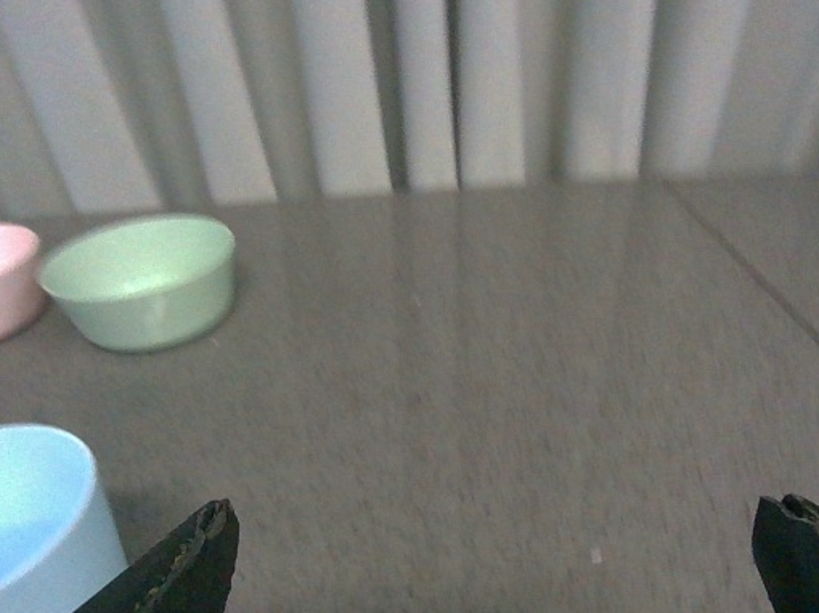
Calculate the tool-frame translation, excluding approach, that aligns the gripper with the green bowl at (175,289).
Left: 0.154 metres / down: 0.077 metres.

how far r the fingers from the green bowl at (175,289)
0.320 metres.

